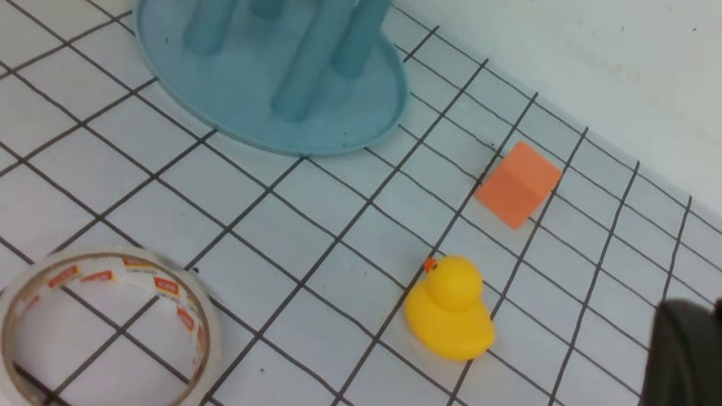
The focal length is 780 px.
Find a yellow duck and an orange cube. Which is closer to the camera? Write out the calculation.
Yellow duck: at (446, 313), depth ≈ 39.9 cm
Orange cube: at (524, 178), depth ≈ 48.2 cm
Depths: 39.9 < 48.2
Closer to the camera: yellow duck
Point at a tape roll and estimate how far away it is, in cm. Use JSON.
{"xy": [132, 266], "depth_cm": 35.2}
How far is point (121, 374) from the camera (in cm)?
33.0
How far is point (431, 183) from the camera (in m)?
0.494
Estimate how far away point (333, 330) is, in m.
0.390
